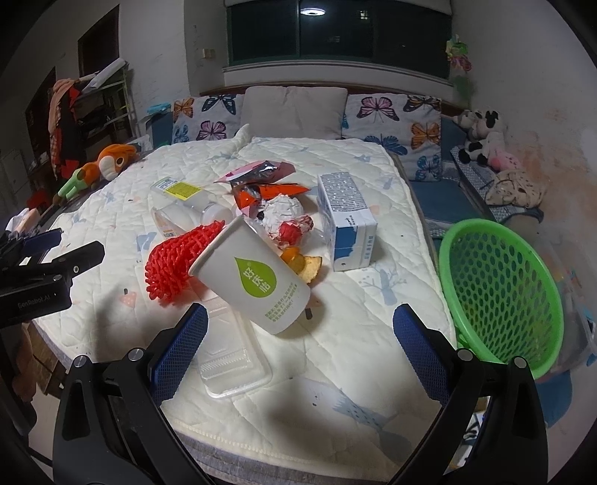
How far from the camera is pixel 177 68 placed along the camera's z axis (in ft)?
3.778

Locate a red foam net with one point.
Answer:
(175, 257)

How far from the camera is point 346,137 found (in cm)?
109.5

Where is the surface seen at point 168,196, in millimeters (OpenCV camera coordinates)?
(-186, -62, 282)

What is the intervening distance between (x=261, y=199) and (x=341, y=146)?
35.0 centimetres

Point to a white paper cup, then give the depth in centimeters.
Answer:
(254, 280), 15.3 centimeters

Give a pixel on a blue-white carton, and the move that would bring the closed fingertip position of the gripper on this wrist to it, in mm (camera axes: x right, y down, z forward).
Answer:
(349, 220), offset (44, -55, 78)

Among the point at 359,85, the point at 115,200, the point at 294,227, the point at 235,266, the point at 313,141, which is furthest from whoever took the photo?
the point at 359,85

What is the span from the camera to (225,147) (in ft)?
1.684

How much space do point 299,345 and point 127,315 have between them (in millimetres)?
195

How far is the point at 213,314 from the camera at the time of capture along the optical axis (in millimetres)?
199

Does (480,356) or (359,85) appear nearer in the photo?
(480,356)

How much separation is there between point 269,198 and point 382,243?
15.5 centimetres

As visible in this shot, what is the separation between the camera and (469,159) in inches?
37.20

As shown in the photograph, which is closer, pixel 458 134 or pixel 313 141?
pixel 313 141

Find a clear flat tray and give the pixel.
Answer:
(233,354)

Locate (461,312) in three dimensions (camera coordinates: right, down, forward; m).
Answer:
(0.166, 0.075, 0.186)

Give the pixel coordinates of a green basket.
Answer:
[500, 291]

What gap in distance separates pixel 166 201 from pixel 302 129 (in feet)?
3.193

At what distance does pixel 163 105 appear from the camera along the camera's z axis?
4.280ft

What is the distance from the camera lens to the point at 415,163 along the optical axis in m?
1.050

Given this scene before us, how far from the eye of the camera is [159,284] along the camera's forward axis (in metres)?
0.189
